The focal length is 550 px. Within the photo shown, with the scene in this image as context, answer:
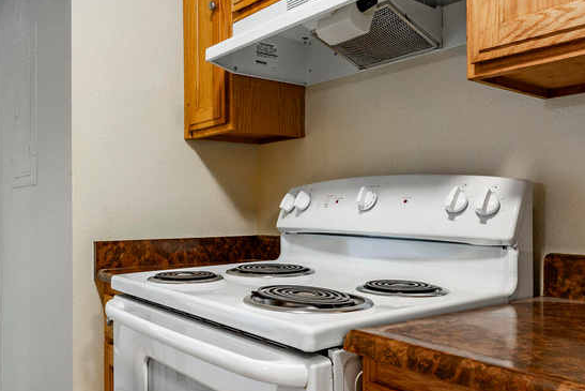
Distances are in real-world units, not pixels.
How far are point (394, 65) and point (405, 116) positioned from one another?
15 centimetres

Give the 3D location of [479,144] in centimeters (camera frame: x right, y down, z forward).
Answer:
(45, -13, 143)

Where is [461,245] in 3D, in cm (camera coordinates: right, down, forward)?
(39, 12, 134)

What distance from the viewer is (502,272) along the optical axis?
4.09 ft

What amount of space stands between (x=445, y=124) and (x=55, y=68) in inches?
48.2

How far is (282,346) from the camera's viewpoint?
916 millimetres

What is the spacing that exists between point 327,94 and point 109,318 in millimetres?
990

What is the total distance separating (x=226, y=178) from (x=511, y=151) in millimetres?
974

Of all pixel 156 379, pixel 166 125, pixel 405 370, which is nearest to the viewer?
pixel 405 370

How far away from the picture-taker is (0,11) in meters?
2.37

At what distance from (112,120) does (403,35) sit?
888 mm

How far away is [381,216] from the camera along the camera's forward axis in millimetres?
1484

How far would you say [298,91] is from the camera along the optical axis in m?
1.90

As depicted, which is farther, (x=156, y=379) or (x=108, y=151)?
(x=108, y=151)

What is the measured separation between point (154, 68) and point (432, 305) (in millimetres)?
1200

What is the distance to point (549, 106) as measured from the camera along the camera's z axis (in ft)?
4.28

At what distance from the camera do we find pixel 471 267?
1303 mm

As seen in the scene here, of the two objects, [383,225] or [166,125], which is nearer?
[383,225]

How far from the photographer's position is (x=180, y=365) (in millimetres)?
1098

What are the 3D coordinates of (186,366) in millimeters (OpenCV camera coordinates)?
(-216, 346, 1078)

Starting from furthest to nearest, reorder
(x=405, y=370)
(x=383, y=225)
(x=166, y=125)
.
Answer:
(x=166, y=125), (x=383, y=225), (x=405, y=370)

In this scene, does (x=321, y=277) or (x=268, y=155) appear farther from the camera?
(x=268, y=155)

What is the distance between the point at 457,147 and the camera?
4.85ft
